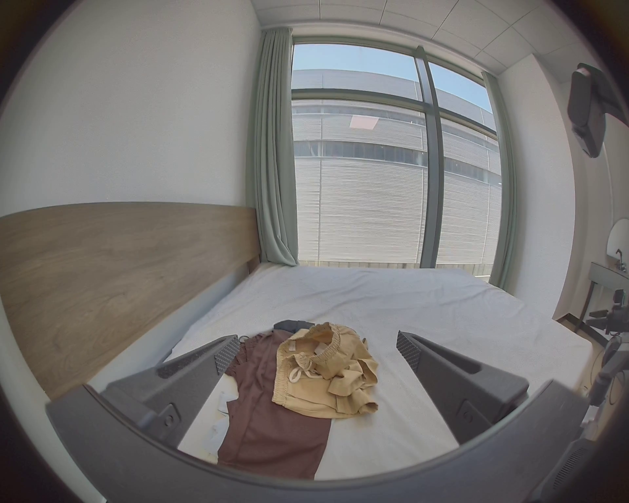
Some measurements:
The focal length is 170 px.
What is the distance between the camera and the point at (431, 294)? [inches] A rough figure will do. 35 inches
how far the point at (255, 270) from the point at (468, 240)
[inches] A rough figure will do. 84 inches
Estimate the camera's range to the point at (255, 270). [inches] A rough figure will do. 51 inches
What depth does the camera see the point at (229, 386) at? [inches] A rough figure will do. 13 inches
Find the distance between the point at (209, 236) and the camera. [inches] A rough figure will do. 29 inches
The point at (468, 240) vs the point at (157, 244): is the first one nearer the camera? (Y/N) N
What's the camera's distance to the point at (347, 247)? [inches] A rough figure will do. 60 inches
